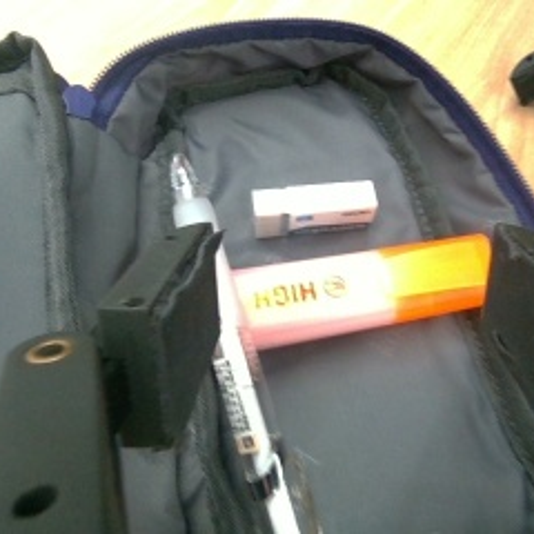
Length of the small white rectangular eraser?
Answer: 0.04 m
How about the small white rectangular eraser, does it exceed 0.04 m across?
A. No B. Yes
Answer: A
